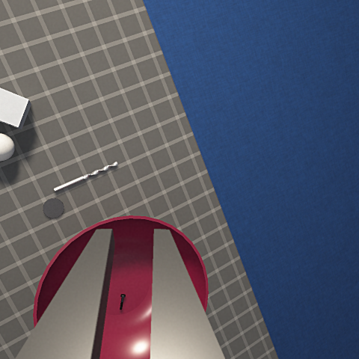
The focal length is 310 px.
Could you work out how far sideways the hand needs to shift to line up with the drill bit at (83, 177)? (in metres) Return JSON. Use signs: + is right.

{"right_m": -0.08}

Is the target, the coin at (53, 208), left or right of where the fingers are? Return JSON.

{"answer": "left"}

If we only count the gripper's forward direction, how far is the coin at (53, 208) from the fingertips? (in metres) Return JSON.

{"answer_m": 0.16}

